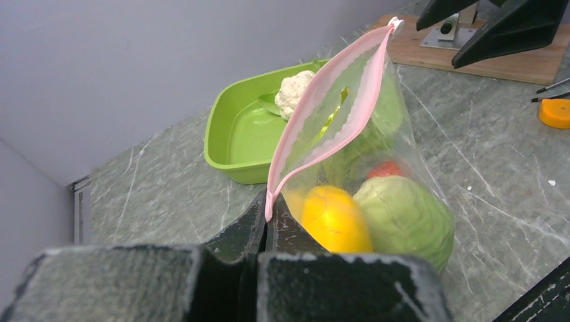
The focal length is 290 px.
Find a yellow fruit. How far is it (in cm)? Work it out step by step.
Location: (333, 221)
Edges: (301, 219), (363, 219)
Apparent span = 363 - 301 = 62 px
Real span ≈ 5.2 cm
Distance = focal length × real span / apparent span = 290 × 5.2 / 62 = 24.3 cm
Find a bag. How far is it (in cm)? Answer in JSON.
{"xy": [351, 177], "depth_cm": 25.8}
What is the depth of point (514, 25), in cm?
25.8
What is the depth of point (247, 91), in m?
0.672
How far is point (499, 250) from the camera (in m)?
0.372
